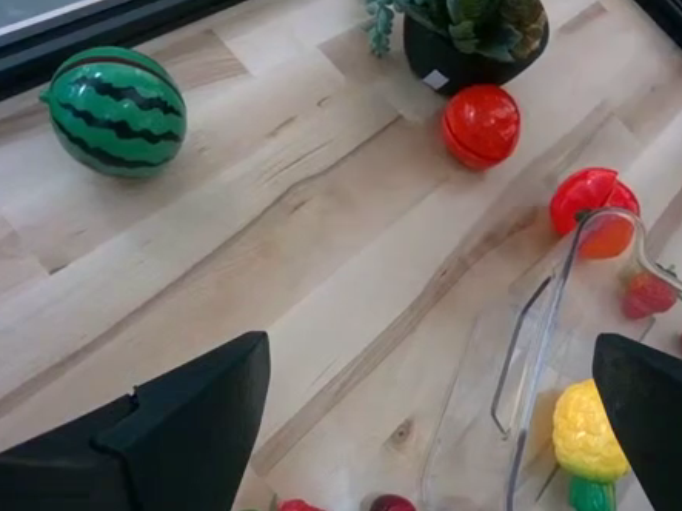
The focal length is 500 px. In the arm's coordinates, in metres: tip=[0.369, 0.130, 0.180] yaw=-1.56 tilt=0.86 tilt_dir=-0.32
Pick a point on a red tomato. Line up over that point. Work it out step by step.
Red tomato: at (482, 123)
Spot straight below the gripper: (292, 442)
Error right in the picture ~ 0.098 m
Error up in the picture ~ 0.193 m
Picture right, in the arm's axes = (cos(yaw), sin(yaw)) = (cos(-1.56), sin(-1.56)) = (0.011, -1.000)
Picture up, in the arm's axes = (-sin(yaw), cos(yaw)) = (1.000, 0.011)
Move = error right * picture right + error up * picture up = 0.098 * (0.011, -1.000) + 0.193 * (1.000, 0.011) = (0.194, -0.096) m
New position = tip + move = (0.369, 0.130) + (0.194, -0.096) = (0.563, 0.034) m
Distance to move = sqrt(0.194**2 + (-0.096)**2) = 0.216 m
Lined up before moving (within 0.02 m)? 0.216 >= 0.02, so no
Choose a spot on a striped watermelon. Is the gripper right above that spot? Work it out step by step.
Striped watermelon: at (117, 111)
Spot straight below the gripper: (292, 442)
Error right in the picture ~ -0.103 m
Error up in the picture ~ 0.133 m
Picture right, in the arm's axes = (cos(yaw), sin(yaw)) = (cos(-1.56), sin(-1.56)) = (0.011, -1.000)
Picture up, in the arm's axes = (-sin(yaw), cos(yaw)) = (1.000, 0.011)
Move = error right * picture right + error up * picture up = -0.103 * (0.011, -1.000) + 0.133 * (1.000, 0.011) = (0.132, 0.104) m
New position = tip + move = (0.369, 0.130) + (0.132, 0.104) = (0.501, 0.234) m
Distance to move = sqrt(0.132**2 + 0.104**2) = 0.168 m
Lined up (within 0.02 m)? 0.168 >= 0.02, so no
